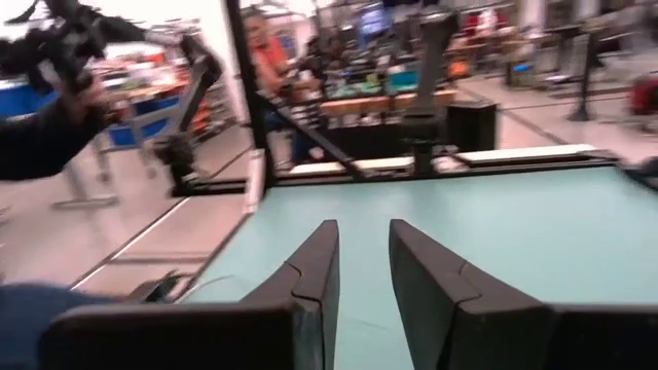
Q: How far does the spot at pixel (x=567, y=45) lie from the point of view of this shot (feet)? Format: JSON
A: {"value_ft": 13.6}
Q: is the spot at pixel (x=468, y=144) nearer to camera compared to the spot at pixel (x=435, y=123)
Format: JSON
A: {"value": false}
Q: Is the spot at pixel (x=298, y=121) or the spot at pixel (x=611, y=102) the nearer one? Format: JSON
A: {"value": "spot at pixel (x=298, y=121)"}
